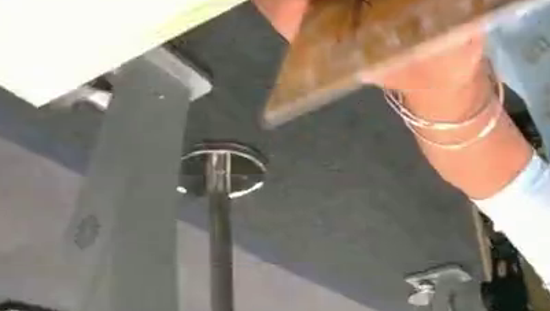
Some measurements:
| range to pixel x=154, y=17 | 1.8 feet |
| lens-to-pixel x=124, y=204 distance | 4.7 feet |
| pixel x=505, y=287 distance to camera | 6.3 feet |
